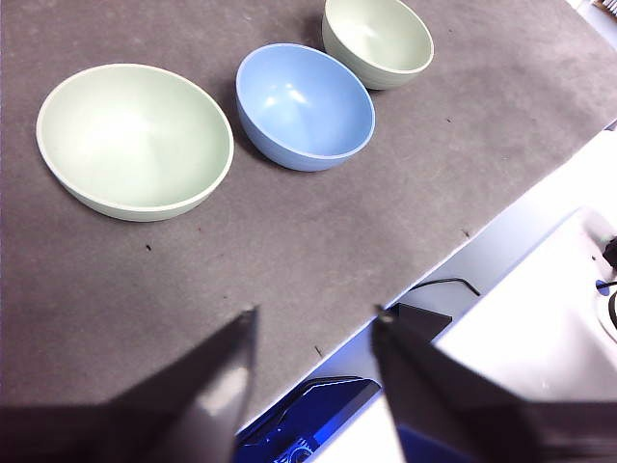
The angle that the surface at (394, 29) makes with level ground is 60°.
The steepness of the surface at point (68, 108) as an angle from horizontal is 65°.
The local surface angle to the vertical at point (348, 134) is 29°.
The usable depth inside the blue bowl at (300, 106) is 2.0 in.
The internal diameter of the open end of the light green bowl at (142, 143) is 5.1 in.
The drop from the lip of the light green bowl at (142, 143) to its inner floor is 2.1 in.
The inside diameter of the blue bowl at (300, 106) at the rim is 5.2 in.
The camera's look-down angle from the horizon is 56°.
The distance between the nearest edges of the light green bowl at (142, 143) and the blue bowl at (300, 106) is 0.6 in.
